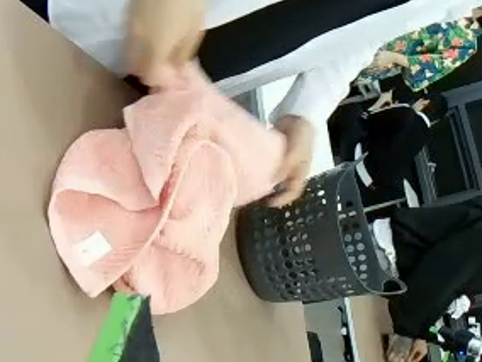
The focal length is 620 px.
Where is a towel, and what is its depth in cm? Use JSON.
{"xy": [121, 214], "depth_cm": 68.7}
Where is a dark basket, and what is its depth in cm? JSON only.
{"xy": [306, 250], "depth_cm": 99.2}
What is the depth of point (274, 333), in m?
1.089
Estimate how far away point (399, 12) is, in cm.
83.0
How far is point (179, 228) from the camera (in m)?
0.698
